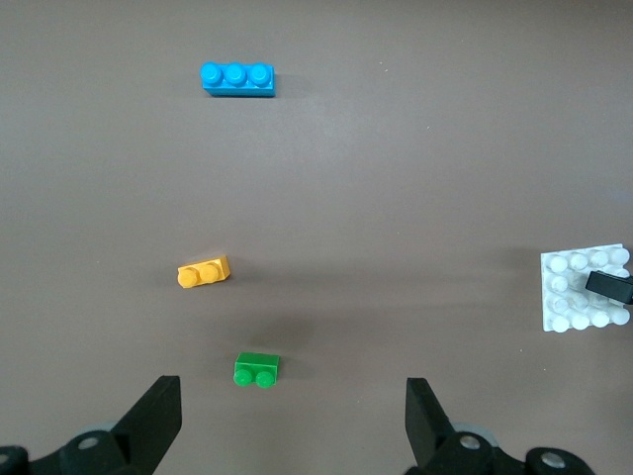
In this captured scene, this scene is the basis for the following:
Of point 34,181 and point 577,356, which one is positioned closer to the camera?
point 34,181

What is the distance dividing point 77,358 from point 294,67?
0.56 metres

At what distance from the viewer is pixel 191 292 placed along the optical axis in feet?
1.93

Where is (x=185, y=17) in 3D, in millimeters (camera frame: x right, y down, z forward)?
(-187, -313, 530)

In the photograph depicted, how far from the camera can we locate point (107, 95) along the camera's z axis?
0.54 metres

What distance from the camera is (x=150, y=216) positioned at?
1.870 feet

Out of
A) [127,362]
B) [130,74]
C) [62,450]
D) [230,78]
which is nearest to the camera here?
[62,450]

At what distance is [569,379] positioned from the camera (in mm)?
625

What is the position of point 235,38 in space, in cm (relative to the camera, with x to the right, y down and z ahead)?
(-11.8, -28.7, 53.6)

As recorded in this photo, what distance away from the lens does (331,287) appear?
1.944ft

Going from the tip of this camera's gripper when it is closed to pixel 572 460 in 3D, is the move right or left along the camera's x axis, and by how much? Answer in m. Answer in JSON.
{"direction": "right", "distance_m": 0.075}

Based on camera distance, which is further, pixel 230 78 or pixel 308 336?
pixel 308 336

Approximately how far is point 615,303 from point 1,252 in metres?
0.95

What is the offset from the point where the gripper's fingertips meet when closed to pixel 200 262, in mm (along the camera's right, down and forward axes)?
(-160, -32, 383)

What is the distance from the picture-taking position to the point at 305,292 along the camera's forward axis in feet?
1.95

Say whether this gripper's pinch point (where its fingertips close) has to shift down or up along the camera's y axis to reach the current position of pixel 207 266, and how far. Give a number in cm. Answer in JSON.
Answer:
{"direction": "up", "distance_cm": 2.7}

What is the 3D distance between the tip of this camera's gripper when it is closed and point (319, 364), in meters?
0.47

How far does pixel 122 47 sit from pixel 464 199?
1.772ft

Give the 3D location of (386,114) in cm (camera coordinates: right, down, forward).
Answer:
(9.7, -18.5, 55.6)

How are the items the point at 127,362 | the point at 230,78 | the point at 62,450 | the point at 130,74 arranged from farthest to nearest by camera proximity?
the point at 127,362 → the point at 130,74 → the point at 230,78 → the point at 62,450

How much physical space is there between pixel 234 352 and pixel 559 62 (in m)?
0.65

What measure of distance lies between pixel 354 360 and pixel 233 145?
37.9 cm

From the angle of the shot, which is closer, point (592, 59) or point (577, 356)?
point (592, 59)

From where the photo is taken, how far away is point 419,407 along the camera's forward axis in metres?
0.13

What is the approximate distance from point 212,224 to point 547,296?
53.1 centimetres

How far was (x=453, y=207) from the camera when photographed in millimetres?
578

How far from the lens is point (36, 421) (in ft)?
2.02
